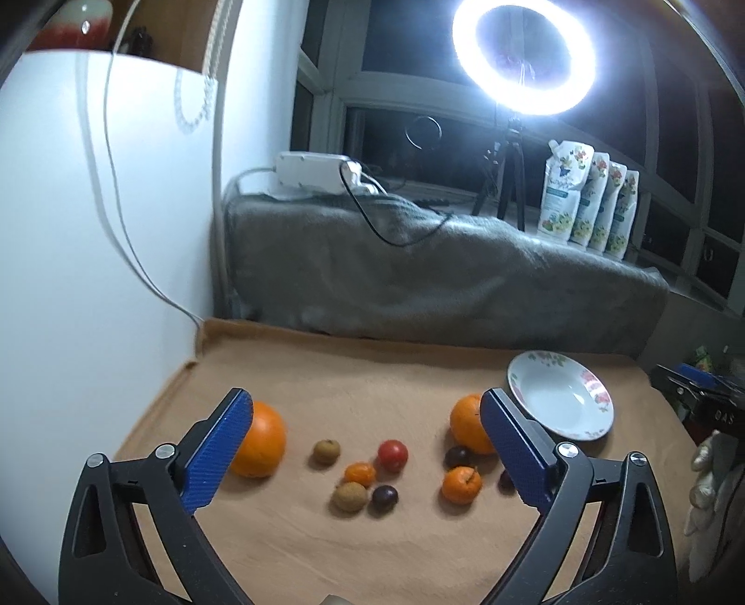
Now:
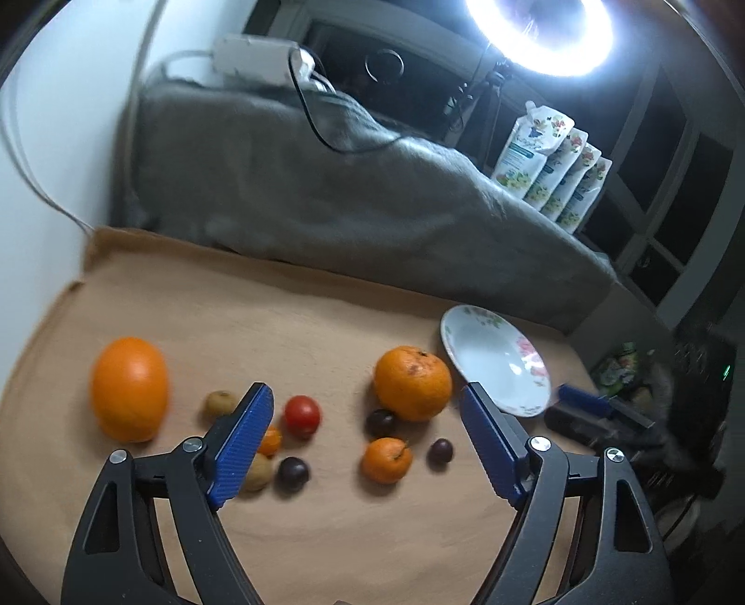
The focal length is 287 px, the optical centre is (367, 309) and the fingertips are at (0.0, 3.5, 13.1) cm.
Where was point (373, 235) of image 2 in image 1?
[439, 306]
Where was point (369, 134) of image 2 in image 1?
[419, 224]
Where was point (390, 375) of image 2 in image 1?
[461, 417]
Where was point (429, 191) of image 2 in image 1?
[477, 260]
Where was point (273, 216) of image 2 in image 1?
[356, 303]
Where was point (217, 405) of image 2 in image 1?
[324, 449]
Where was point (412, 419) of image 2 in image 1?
[483, 452]
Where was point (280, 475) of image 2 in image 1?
[373, 499]
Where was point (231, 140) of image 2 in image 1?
[310, 245]
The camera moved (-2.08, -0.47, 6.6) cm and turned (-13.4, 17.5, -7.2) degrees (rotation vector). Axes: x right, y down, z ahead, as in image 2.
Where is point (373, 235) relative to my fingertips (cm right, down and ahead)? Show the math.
Same point in image 1: (439, 306)
Lens distortion: too large to triangulate
Estimated depth: about 30.3 cm
Right of the camera: about 0.6 cm
Down from the camera: about -8.0 cm
Offset = (right, down, depth) - fingertips = (0.6, -8.0, 30.3) - (0.0, 3.5, 13.1) = (0.6, -11.5, 17.2) cm
Between the fingers? no
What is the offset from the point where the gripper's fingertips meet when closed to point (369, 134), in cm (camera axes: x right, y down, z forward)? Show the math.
Same point in image 1: (419, 224)
Lens distortion: too large to triangulate
Estimated depth: about 25.0 cm
Right of the camera: about 0.2 cm
Down from the camera: about -17.6 cm
Offset = (right, down, depth) - fingertips = (0.2, -17.6, 25.0) - (0.0, 3.5, 13.1) = (0.2, -21.1, 11.9) cm
Between the fingers? no
